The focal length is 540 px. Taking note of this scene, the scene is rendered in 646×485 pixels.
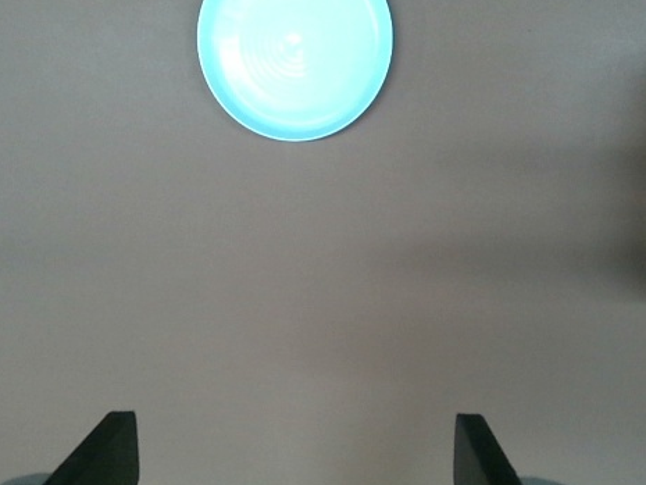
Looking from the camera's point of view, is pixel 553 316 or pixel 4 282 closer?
pixel 553 316

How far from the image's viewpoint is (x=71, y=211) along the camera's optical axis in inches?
23.10

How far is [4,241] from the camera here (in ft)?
1.975

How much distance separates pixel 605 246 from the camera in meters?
0.548

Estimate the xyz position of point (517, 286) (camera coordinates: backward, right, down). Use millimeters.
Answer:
(-566, 206, 47)

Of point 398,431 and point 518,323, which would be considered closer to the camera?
point 518,323

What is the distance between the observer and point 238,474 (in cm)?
65.6

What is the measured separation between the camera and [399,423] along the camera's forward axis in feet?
2.032

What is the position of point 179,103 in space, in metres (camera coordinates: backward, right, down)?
(-0.547, -0.145, -0.141)

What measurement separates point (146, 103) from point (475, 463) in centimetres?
51.3

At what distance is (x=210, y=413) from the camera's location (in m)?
0.637

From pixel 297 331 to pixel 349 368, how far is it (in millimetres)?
72

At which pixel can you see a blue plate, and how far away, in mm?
[295, 36], 517 mm

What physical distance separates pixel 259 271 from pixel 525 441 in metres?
0.361

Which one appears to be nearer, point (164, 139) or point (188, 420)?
point (164, 139)

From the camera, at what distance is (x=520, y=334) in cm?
57.9

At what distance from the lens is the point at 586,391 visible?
0.590 meters

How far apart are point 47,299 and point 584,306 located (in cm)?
59.3
